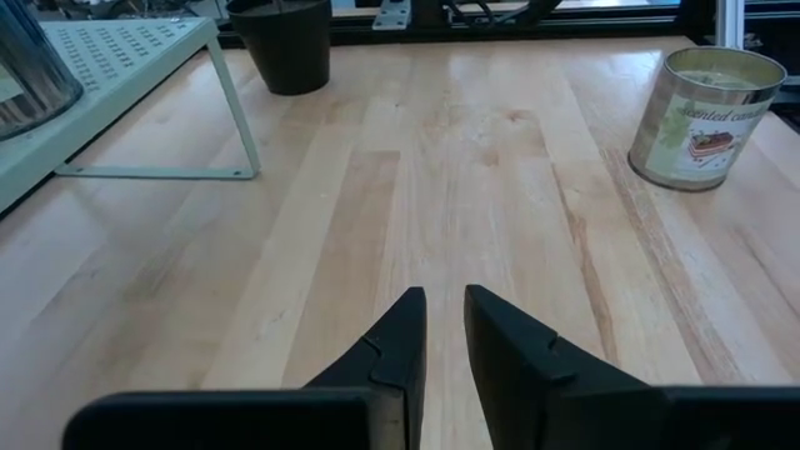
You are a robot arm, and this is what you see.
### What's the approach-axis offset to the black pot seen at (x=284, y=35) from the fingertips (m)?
Still 0.397m.

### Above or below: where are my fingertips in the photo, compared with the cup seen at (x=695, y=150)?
The fingertips appear below the cup seen at (x=695, y=150) in the photo.

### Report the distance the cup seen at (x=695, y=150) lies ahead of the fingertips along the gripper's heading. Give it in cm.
Around 21.1cm forward.

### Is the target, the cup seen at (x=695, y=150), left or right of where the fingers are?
Right, no doubt.

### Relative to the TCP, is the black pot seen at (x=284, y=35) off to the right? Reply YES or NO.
NO

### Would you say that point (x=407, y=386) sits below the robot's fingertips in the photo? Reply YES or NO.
YES.

